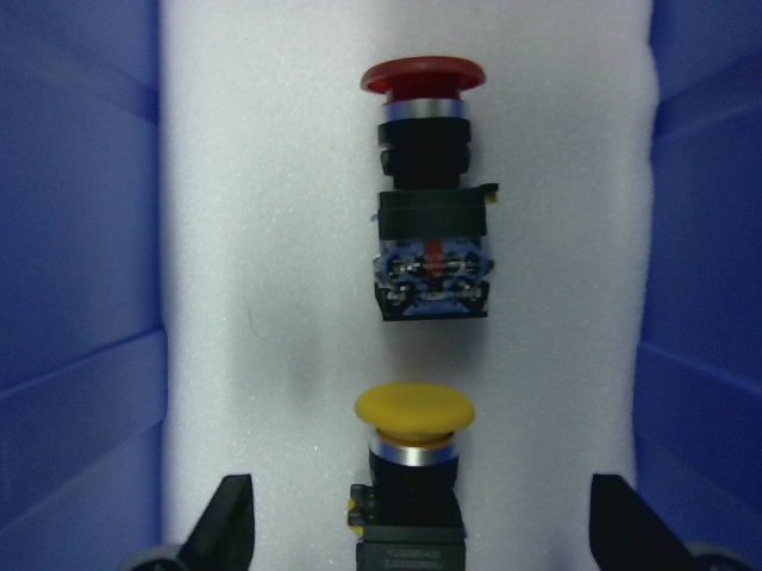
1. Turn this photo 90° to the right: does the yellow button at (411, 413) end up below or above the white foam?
Below.
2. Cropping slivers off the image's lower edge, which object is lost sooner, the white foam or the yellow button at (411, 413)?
The yellow button.
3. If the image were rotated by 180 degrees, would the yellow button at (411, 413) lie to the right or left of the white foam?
Left.
